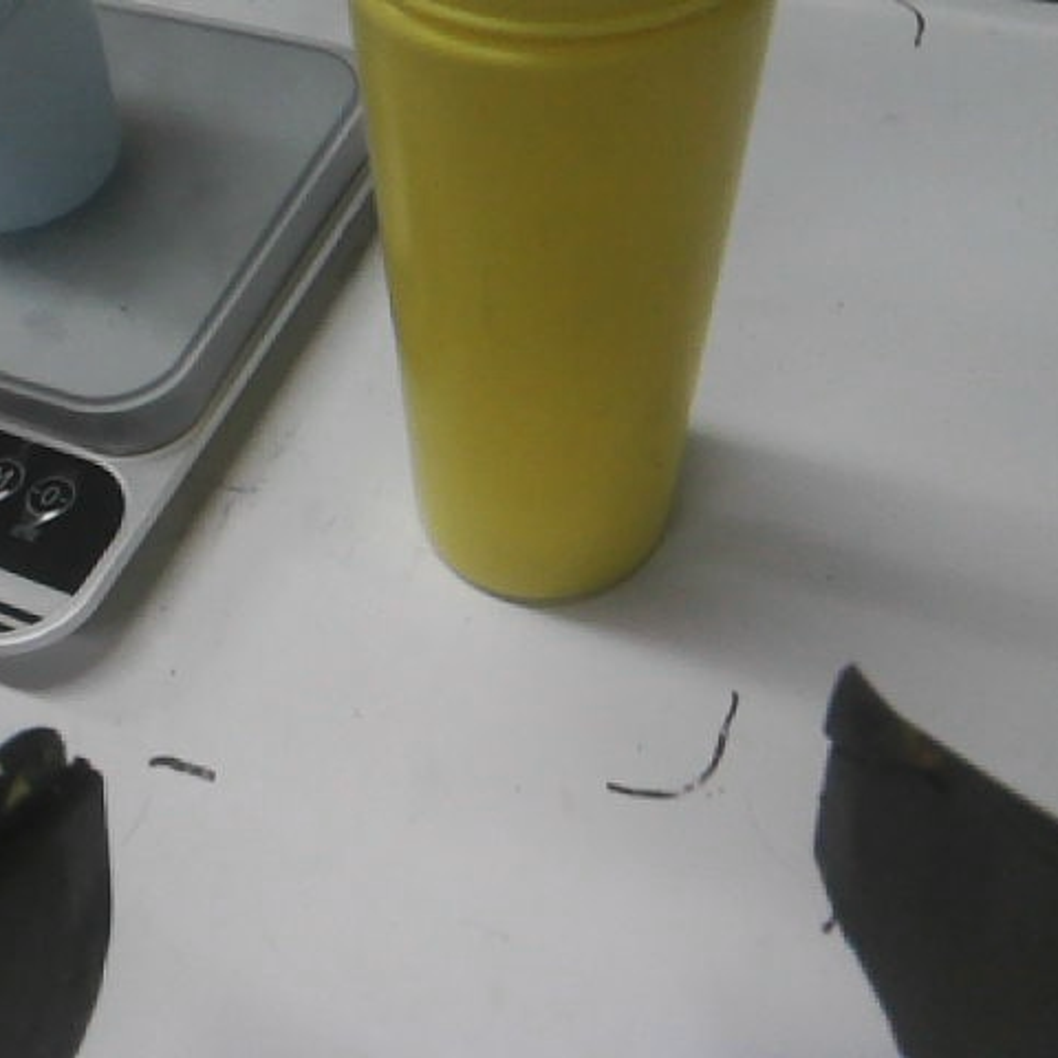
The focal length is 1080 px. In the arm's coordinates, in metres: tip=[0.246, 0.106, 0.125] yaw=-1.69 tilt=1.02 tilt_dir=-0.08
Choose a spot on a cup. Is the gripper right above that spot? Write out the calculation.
Cup: pixel (558, 142)
Going straight down, the gripper lands at: (498, 1040)
Offset right in the image ~ 0.017 m
Offset up in the image ~ 0.087 m
Image right, in the arm's axes = (cos(yaw), sin(yaw)) = (cos(-1.69), sin(-1.69)) = (-0.119, -0.993)
Image up, in the arm's axes = (-sin(yaw), cos(yaw)) = (0.993, -0.119)
Move = offset right * image right + offset up * image up = 0.017 * (-0.119, -0.993) + 0.087 * (0.993, -0.119) = (0.084, -0.027) m
Goal = tip + move = (0.246, 0.106) + (0.084, -0.027) = (0.330, 0.079) m
Length of the move = sqrt(0.084**2 + (-0.027)**2) = 0.088 m
Lined up (within 0.02 m)? 0.088 >= 0.02, so no
